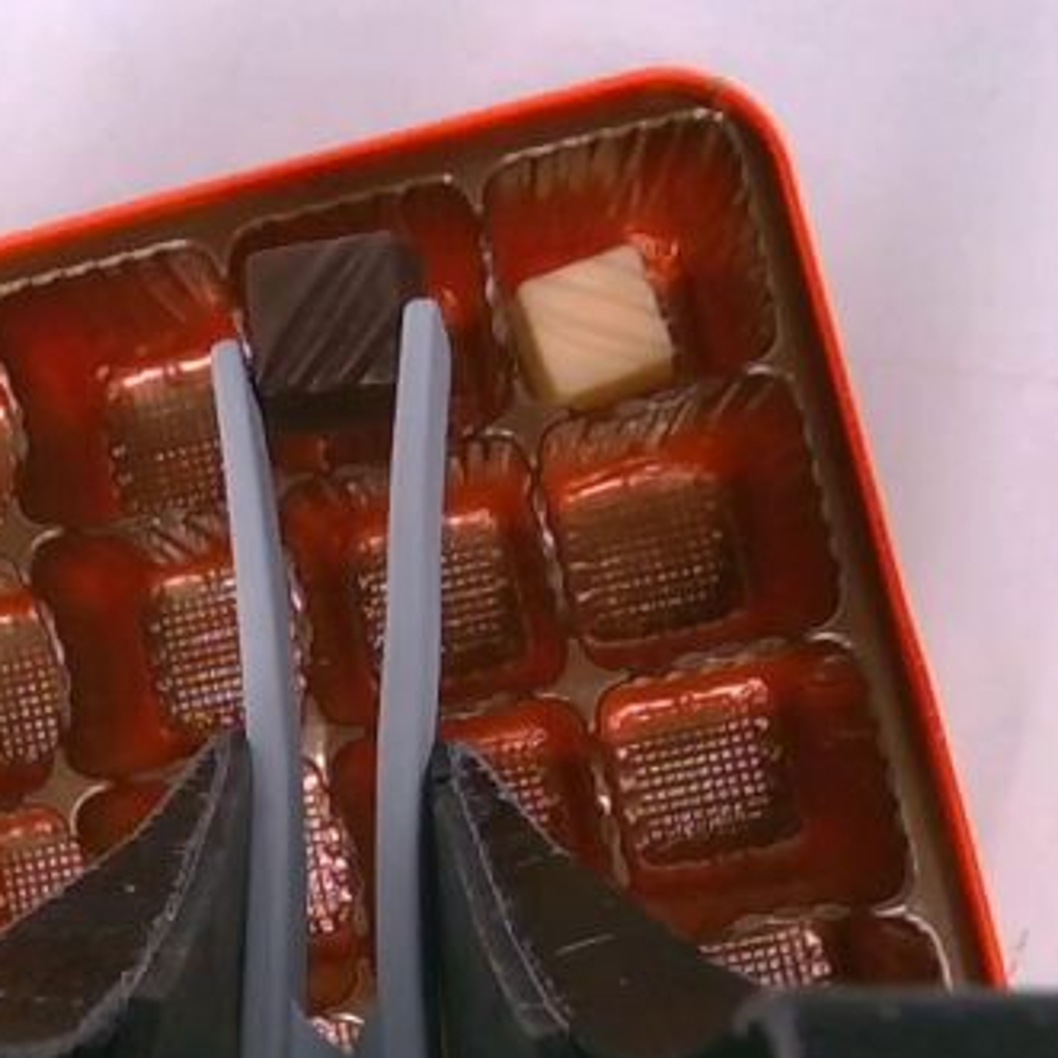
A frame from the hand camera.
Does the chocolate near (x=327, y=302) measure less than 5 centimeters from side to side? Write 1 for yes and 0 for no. 1
